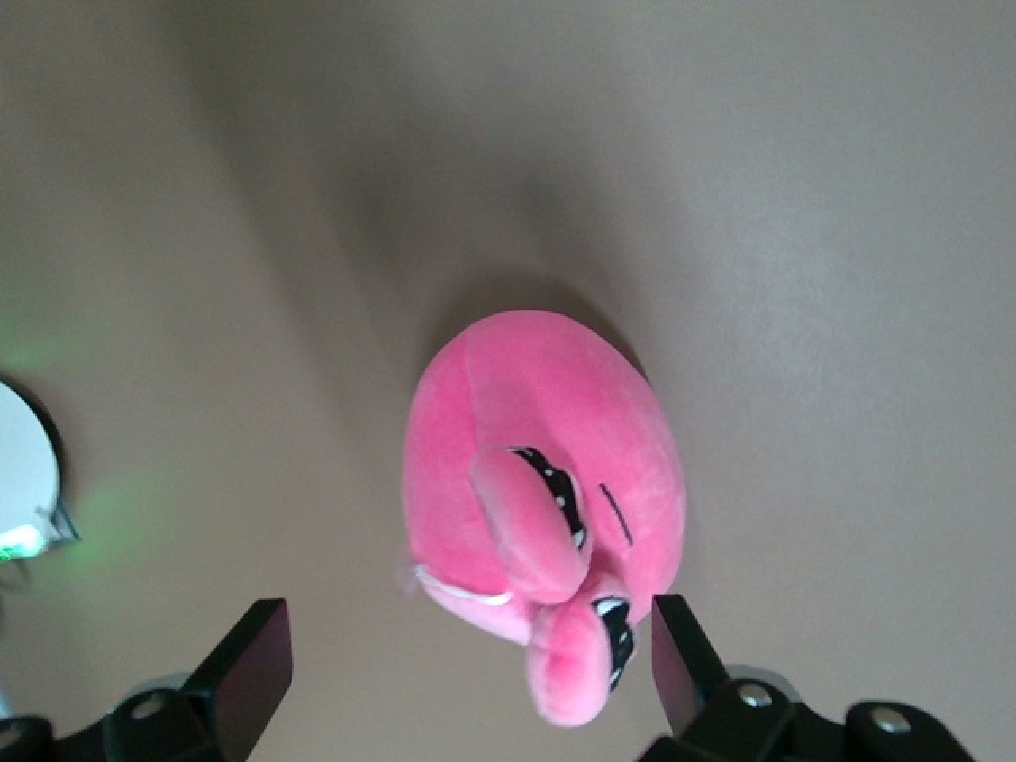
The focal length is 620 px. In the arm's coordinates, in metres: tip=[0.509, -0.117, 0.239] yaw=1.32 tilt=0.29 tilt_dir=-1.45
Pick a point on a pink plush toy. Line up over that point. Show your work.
Pink plush toy: at (545, 483)
Spot straight below the gripper: (520, 522)
Error right in the picture ≈ 0.005 m
Error up in the picture ≈ 0.006 m
Picture right, in the arm's axes = (cos(yaw), sin(yaw)) = (cos(1.32), sin(1.32)) = (0.248, 0.969)
Picture up, in the arm's axes = (-sin(yaw), cos(yaw)) = (-0.969, 0.248)
Move = error right × picture right + error up × picture up = 0.005 × (0.248, 0.969) + 0.006 × (-0.969, 0.248) = (-0.005, 0.006) m
New position = tip + move = (0.509, -0.117) + (-0.005, 0.006) = (0.504, -0.111) m
Distance to move = √((-0.005)² + 0.006²) = 0.008 m
Already lined up (within 0.02 m)? 0.008 < 0.02, so yes
